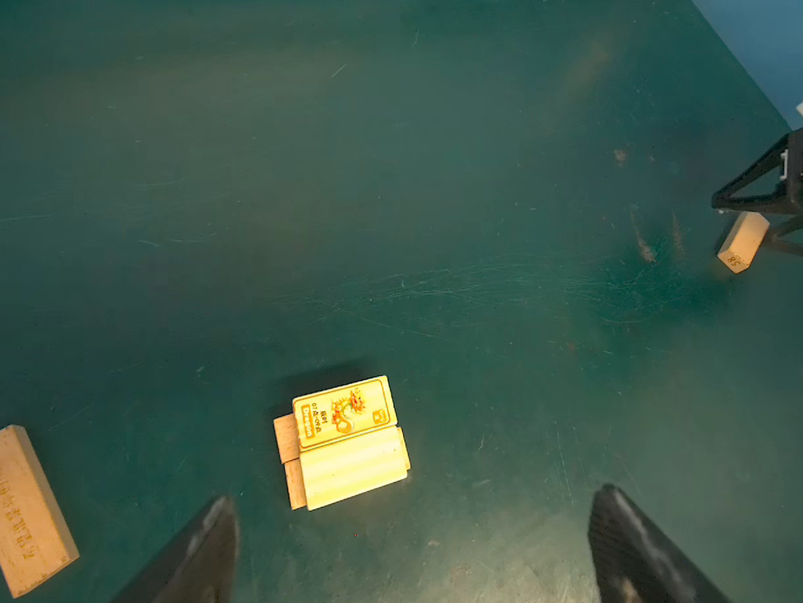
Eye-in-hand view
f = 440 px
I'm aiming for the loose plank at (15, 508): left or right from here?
left

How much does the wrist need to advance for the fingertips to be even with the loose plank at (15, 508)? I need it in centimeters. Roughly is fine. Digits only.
9

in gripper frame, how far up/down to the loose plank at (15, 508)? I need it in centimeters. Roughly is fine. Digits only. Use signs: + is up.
-12

